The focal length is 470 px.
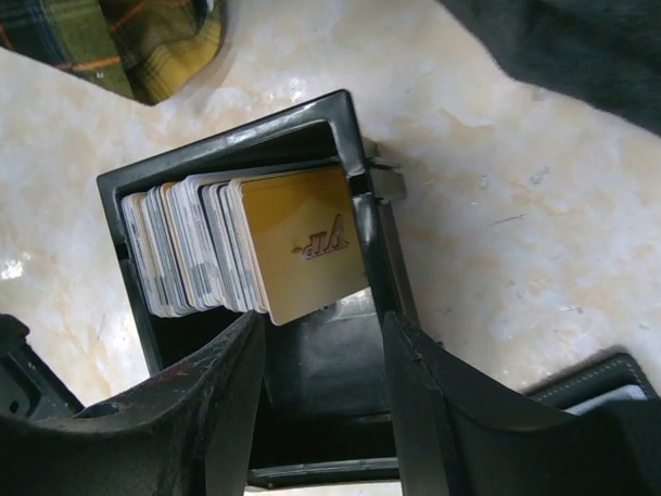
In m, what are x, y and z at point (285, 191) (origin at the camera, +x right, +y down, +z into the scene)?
(-0.018, -0.023, 0.191)

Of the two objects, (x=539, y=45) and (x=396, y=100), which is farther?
(x=396, y=100)

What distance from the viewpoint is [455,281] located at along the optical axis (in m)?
0.241

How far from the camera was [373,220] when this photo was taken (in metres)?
0.173

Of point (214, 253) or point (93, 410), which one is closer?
point (93, 410)

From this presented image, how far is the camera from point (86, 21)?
224 millimetres

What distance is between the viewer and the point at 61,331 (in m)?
0.330

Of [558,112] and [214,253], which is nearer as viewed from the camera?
[214,253]

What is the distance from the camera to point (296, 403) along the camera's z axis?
0.901ft

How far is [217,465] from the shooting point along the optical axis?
8.8 cm

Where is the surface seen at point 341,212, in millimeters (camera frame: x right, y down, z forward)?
(5, -16, 206)

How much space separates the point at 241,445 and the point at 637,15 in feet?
0.582

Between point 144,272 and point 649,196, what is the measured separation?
0.747 ft

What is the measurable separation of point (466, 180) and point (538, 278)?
0.196 ft

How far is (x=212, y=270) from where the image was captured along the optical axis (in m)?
0.193

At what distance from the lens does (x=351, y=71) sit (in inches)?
9.59

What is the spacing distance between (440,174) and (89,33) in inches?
7.21

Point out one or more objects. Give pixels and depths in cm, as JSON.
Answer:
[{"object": "yellow card", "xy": [306, 239], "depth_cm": 19.6}]
